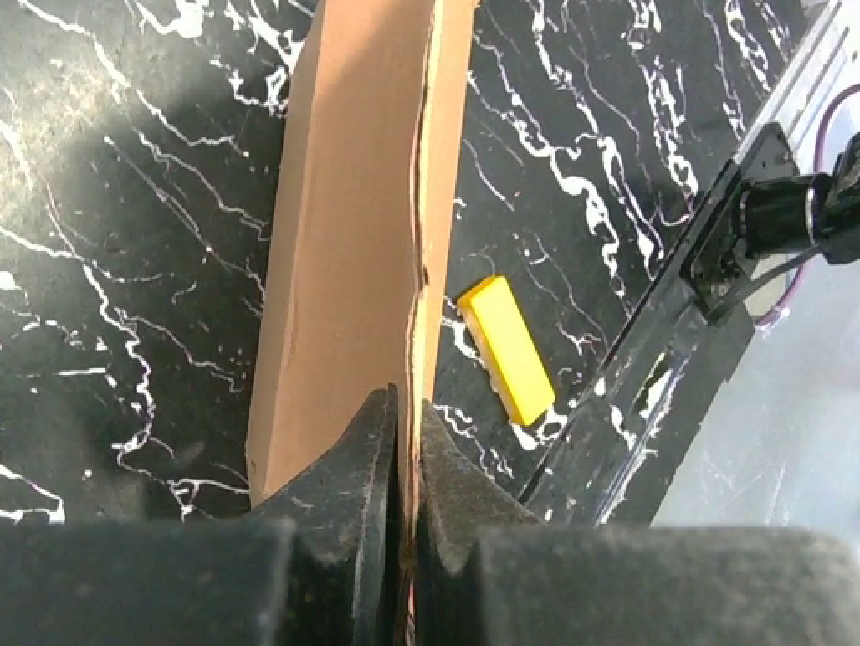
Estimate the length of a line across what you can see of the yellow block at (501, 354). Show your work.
Real span ≈ 3.3 cm
Endpoints: (483, 363), (532, 341)
Span in the image = √((532 − 483)² + (363 − 341)²) = 54 px
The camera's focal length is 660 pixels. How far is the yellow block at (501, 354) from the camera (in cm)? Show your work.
Distance = focal length × real span ÷ span in the image = 660 × 3.3 ÷ 54 = 40.3 cm
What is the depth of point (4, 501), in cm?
24.7
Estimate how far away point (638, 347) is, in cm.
47.9
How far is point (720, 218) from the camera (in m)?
0.528
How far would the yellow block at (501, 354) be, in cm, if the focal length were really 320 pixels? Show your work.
Distance = focal length × real span ÷ span in the image = 320 × 3.3 ÷ 54 = 19.6 cm
